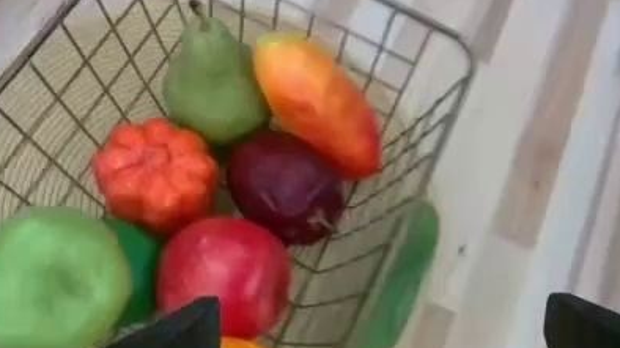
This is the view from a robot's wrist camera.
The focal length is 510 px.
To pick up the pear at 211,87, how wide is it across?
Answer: about 6.2 cm
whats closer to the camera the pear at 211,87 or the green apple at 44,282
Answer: the green apple
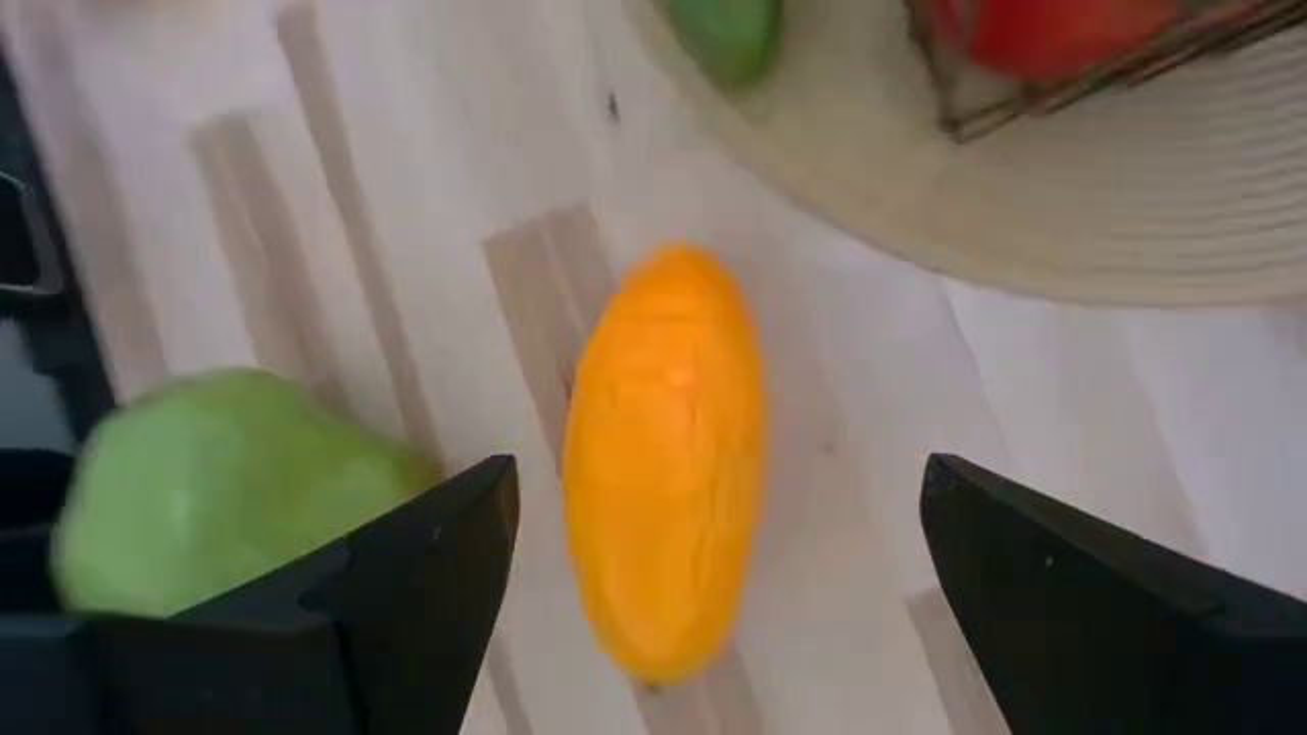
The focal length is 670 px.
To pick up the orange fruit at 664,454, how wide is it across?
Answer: about 5.2 cm
